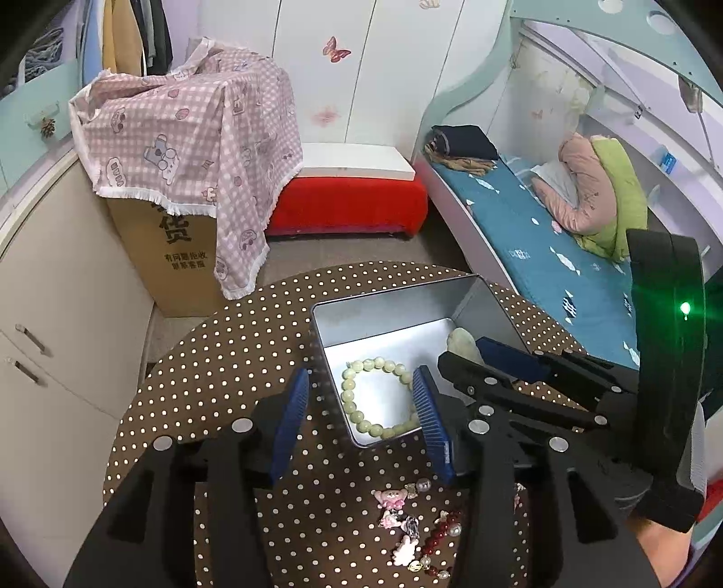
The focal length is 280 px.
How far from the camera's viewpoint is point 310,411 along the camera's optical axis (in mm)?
202

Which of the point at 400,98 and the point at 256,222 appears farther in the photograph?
the point at 400,98

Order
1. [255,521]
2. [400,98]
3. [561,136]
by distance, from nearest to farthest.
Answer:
[255,521]
[400,98]
[561,136]

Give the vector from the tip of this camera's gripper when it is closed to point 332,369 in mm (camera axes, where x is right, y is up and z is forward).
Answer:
(-24, -18, 89)

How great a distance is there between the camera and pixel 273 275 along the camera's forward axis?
118.1cm

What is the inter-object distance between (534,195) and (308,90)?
1281mm

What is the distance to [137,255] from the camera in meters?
0.699

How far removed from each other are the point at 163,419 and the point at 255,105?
0.749 meters

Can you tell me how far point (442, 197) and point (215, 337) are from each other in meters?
1.189

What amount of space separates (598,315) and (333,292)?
1036 mm

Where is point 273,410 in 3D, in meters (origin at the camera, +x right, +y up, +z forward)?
(-0.030, -0.036, 0.086)

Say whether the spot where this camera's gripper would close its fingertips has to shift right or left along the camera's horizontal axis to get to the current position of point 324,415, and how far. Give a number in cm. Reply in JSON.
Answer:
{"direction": "left", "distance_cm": 2.9}

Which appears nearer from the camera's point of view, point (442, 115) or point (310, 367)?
point (310, 367)

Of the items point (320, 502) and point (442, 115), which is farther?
point (442, 115)

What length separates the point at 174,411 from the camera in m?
0.178

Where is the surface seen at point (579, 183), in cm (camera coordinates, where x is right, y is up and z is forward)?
(107.9, 59.7, 98.8)

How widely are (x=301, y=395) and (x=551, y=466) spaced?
0.093 meters

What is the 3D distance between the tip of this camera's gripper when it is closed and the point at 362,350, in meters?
0.107

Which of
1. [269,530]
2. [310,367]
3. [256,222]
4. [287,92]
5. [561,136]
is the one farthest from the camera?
[561,136]

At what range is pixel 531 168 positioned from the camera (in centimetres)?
131.8

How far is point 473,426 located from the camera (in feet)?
0.255

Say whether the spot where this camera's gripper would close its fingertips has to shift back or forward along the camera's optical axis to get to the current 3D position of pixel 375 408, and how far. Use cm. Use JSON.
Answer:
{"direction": "forward", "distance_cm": 7.9}

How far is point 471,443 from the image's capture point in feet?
0.238

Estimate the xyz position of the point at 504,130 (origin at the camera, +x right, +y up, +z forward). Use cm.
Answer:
(84.7, 103.3, 127.9)

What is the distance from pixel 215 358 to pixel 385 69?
1396mm

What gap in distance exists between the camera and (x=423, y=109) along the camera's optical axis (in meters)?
1.173

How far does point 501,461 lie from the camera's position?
60mm
